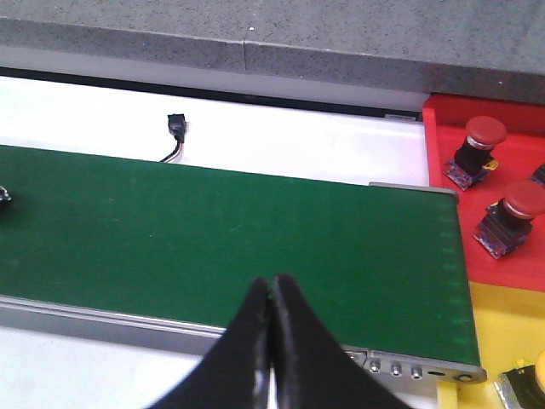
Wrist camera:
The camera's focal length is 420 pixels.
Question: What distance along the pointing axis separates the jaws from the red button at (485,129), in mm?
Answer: 309 millimetres

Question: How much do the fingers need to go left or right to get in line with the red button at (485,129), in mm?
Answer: 204 millimetres to the right

